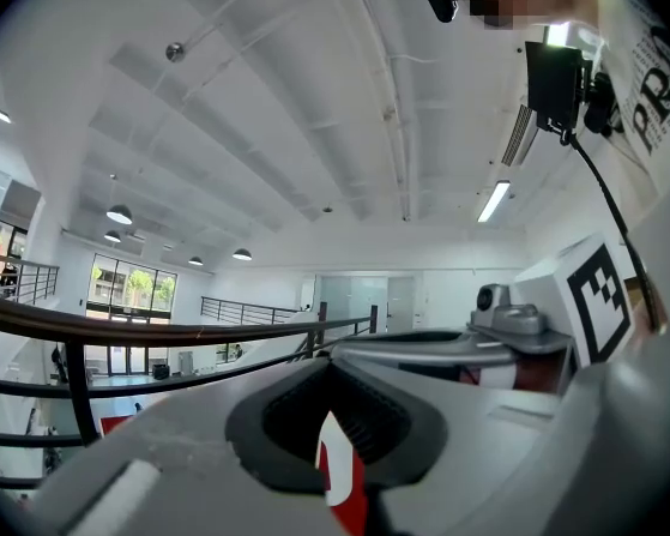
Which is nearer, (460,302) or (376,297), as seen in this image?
(460,302)

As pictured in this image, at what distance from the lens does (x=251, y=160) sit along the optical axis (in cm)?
289.5

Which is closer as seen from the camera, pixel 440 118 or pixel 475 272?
pixel 440 118

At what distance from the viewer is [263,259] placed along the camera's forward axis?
5632 mm

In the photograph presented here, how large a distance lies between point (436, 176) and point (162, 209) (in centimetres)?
684.1

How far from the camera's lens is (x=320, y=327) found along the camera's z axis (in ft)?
5.001

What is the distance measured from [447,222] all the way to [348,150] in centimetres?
282.3

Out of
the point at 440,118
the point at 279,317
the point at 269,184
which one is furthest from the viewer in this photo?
the point at 279,317

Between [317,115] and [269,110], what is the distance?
689 millimetres

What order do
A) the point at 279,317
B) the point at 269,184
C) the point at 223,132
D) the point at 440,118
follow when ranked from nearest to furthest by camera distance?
the point at 440,118 → the point at 223,132 → the point at 269,184 → the point at 279,317

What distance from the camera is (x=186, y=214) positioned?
4.052 meters

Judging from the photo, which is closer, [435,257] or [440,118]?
[440,118]

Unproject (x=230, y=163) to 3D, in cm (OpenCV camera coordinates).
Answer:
(-203.0, -205.8, 294.1)

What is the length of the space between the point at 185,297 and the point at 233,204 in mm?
4460

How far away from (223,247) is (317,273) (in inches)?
149.31

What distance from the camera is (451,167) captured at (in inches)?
96.41

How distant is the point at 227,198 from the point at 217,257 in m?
3.334

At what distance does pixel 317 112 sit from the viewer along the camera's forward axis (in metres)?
1.982

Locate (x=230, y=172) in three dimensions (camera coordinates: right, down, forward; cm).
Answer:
(-216.2, -201.2, 317.6)

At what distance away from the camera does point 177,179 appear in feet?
9.420

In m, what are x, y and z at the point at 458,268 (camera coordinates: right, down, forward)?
(2.740, 0.003, 3.607)

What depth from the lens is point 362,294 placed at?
6.126 metres

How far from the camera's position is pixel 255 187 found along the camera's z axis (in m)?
3.728
